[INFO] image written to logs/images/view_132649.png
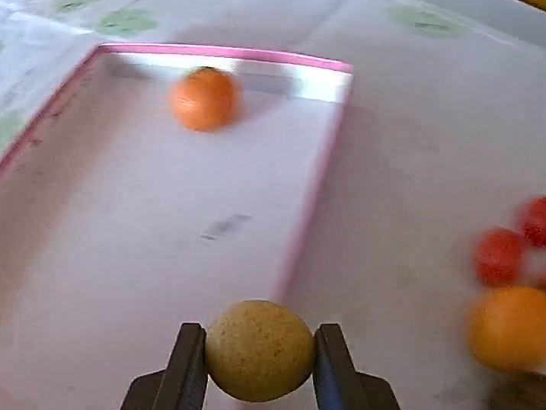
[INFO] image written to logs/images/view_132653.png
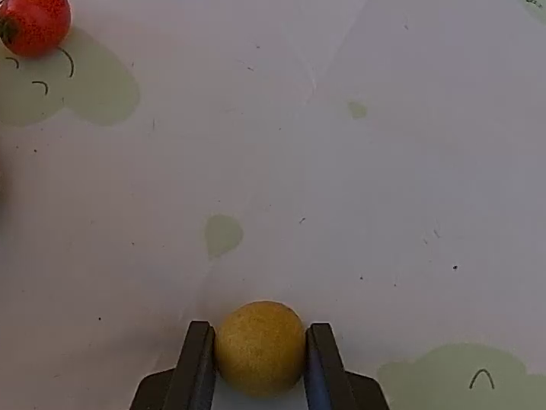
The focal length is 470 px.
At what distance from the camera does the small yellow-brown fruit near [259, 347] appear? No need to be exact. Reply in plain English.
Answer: I'd estimate 0.11 metres.
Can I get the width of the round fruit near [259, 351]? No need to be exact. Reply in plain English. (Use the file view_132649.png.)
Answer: Probably around 0.03 metres.
